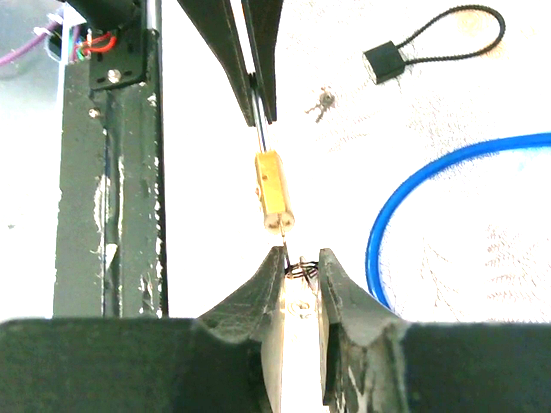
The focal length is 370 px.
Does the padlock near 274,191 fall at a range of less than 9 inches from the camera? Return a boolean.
True

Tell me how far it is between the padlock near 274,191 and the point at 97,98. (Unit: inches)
15.3 inches.

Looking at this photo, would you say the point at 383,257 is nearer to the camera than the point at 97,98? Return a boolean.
True

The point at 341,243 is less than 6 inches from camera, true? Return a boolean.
False

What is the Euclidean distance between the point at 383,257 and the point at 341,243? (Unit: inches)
1.6 inches.

